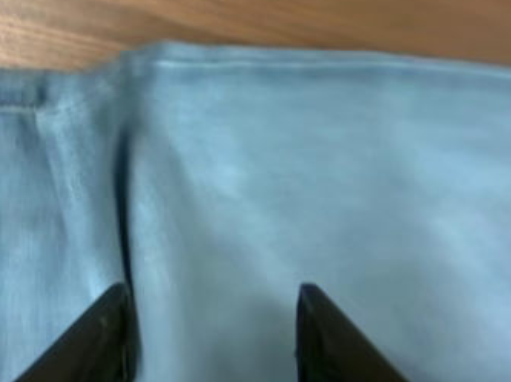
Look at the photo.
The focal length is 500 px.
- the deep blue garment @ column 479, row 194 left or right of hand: right
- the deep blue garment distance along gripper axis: 0.140 m
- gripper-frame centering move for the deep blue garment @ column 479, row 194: 0.132 m right and 0.066 m down
